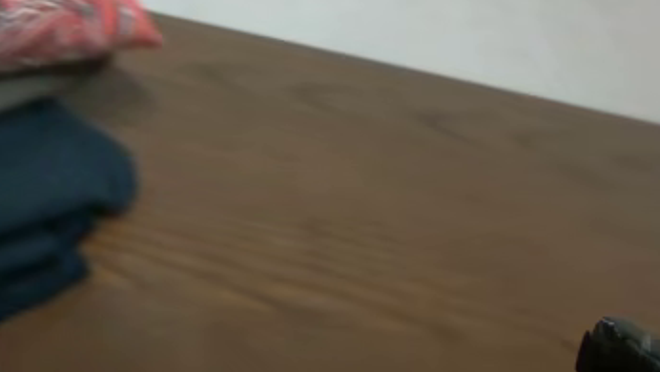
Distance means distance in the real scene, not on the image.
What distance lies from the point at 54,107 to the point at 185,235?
4.00 inches

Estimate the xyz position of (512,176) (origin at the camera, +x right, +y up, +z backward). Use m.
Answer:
(0.144, 0.009, -0.505)

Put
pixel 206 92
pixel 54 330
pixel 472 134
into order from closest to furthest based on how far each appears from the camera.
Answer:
1. pixel 54 330
2. pixel 206 92
3. pixel 472 134

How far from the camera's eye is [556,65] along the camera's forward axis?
24.87 inches

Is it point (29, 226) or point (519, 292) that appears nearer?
point (29, 226)

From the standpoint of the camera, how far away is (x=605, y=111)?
2.189 feet

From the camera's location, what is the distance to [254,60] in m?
0.547

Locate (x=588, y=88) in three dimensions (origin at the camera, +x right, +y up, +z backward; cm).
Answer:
(26.5, 10.1, -65.0)

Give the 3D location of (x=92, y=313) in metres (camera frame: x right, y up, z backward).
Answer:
(-0.113, -0.061, -0.293)

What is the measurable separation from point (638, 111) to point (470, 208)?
32.6 cm

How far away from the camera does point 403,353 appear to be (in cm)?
33.0

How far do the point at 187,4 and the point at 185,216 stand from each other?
28.1cm

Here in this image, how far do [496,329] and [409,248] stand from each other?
0.229 feet

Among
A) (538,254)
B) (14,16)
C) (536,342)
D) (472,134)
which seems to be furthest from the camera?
(472,134)

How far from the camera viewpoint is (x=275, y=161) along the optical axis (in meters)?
0.432

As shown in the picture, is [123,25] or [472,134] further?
[472,134]

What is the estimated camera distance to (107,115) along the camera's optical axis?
420mm

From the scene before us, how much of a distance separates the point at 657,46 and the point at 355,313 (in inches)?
18.61

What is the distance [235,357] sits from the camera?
11.72 inches

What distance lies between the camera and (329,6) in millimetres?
578

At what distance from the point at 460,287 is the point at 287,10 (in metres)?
0.321

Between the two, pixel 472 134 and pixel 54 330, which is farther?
pixel 472 134

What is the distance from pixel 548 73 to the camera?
2.089 ft
